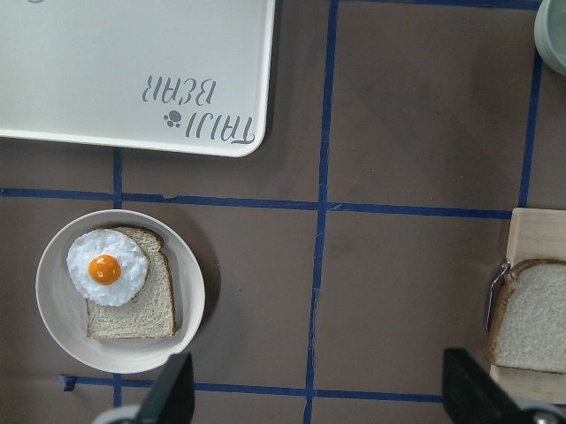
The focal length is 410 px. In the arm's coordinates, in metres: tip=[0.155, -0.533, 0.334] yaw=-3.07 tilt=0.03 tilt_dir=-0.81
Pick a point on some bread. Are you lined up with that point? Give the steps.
Bread: at (527, 335)
Spot straight below the gripper: (301, 241)
Offset right in the picture ~ 0.261 m
Offset up in the picture ~ -0.112 m
Picture right, in the arm's axes = (cos(yaw), sin(yaw)) = (cos(-3.07), sin(-3.07)) = (-0.997, -0.072)
Picture up, in the arm's axes = (-sin(yaw), cos(yaw)) = (0.072, -0.997)
Move = offset right * picture right + offset up * picture up = 0.261 * (-0.997, -0.072) + (-0.112) * (0.072, -0.997) = (-0.268, 0.093) m
Target = tip + move = (0.155, -0.533) + (-0.268, 0.093) = (-0.113, -0.440) m
Distance to move = sqrt((-0.268)**2 + 0.093**2) = 0.284 m
Lined up (within 0.02 m)? 0.284 >= 0.02, so no
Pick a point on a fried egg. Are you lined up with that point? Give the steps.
Fried egg: at (107, 262)
Spot straight below the gripper: (301, 241)
Offset right in the picture ~ -0.222 m
Offset up in the picture ~ -0.016 m
Picture right, in the arm's axes = (cos(yaw), sin(yaw)) = (cos(-3.07), sin(-3.07)) = (-0.997, -0.072)
Picture up, in the arm's axes = (-sin(yaw), cos(yaw)) = (0.072, -0.997)
Move = offset right * picture right + offset up * picture up = -0.222 * (-0.997, -0.072) + (-0.016) * (0.072, -0.997) = (0.220, 0.032) m
Target = tip + move = (0.155, -0.533) + (0.220, 0.032) = (0.375, -0.501) m
Distance to move = sqrt(0.220**2 + 0.032**2) = 0.222 m
Lined up (within 0.02 m)? 0.222 >= 0.02, so no
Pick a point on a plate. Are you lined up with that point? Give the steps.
Plate: at (62, 305)
Spot straight below the gripper: (301, 241)
Offset right in the picture ~ -0.292 m
Offset up in the picture ~ -0.072 m
Picture right, in the arm's axes = (cos(yaw), sin(yaw)) = (cos(-3.07), sin(-3.07)) = (-0.997, -0.072)
Picture up, in the arm's axes = (-sin(yaw), cos(yaw)) = (0.072, -0.997)
Move = offset right * picture right + offset up * picture up = -0.292 * (-0.997, -0.072) + (-0.072) * (0.072, -0.997) = (0.286, 0.093) m
Target = tip + move = (0.155, -0.533) + (0.286, 0.093) = (0.441, -0.440) m
Distance to move = sqrt(0.286**2 + 0.093**2) = 0.301 m
Lined up (within 0.02 m)? 0.301 >= 0.02, so no
